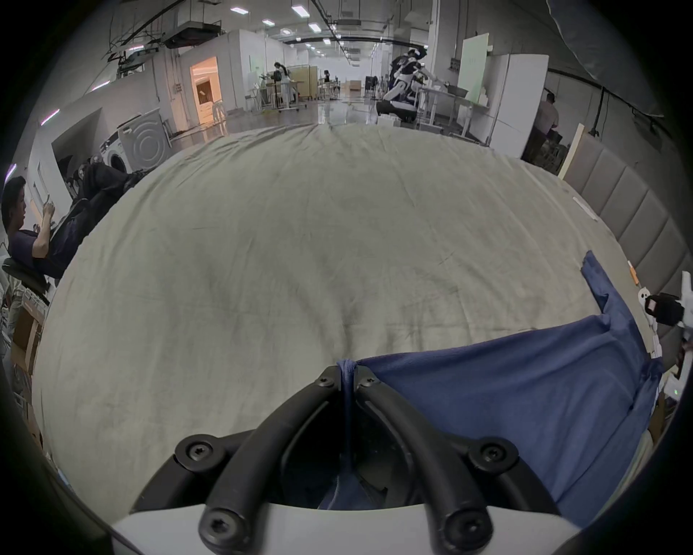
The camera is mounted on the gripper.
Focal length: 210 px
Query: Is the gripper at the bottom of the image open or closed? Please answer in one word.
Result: Closed
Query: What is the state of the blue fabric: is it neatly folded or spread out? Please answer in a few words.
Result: Spread out, not neatly folded.
Query: Could you estimate how far the spot at pixel x=210, y=136 is from the camera?
Result: 299.1cm
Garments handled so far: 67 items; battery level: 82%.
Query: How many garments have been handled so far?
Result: So far, 67 items have been handled.
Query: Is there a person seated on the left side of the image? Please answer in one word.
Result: Yes
Query: Does the shirt at x=506, y=398 fall at a range of less than 5cm from the camera? (Y/N)
Result: N
